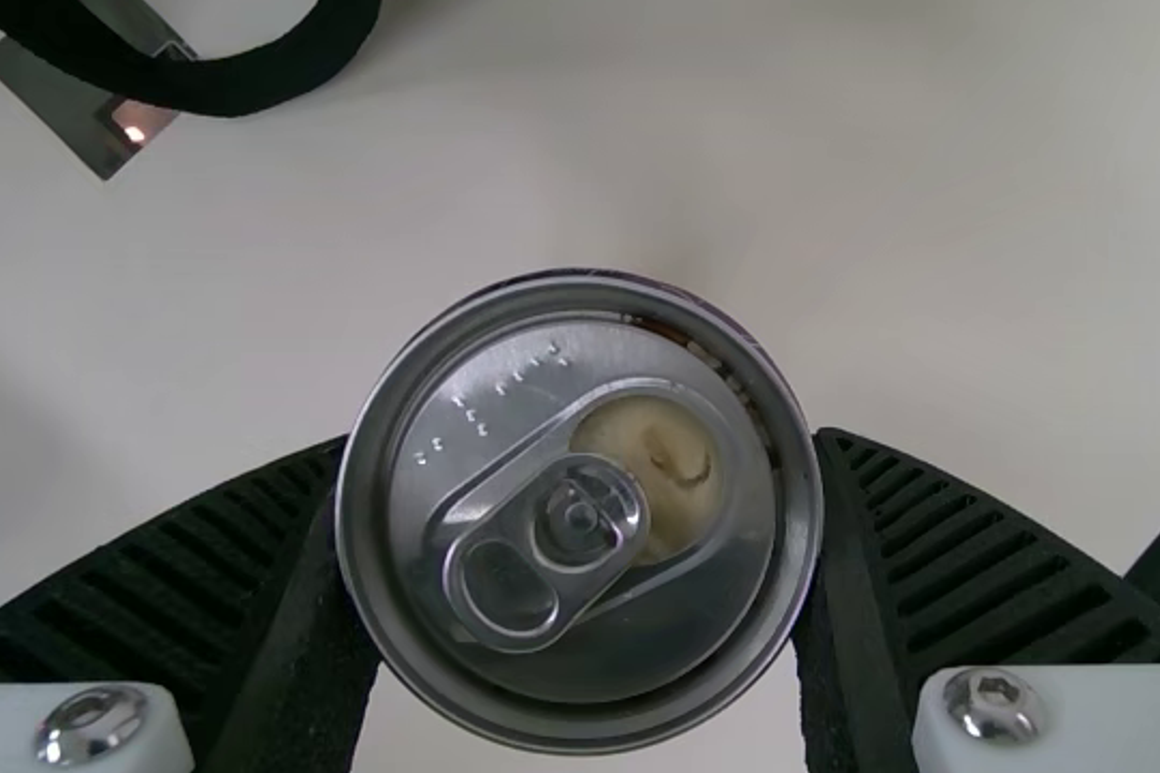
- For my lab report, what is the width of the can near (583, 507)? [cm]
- Roughly 5.4 cm
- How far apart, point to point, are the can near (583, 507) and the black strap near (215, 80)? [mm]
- Roughly 307 mm
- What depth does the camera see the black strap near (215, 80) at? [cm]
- Roughly 31.9 cm
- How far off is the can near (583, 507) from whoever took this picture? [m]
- Roughly 0.093 m
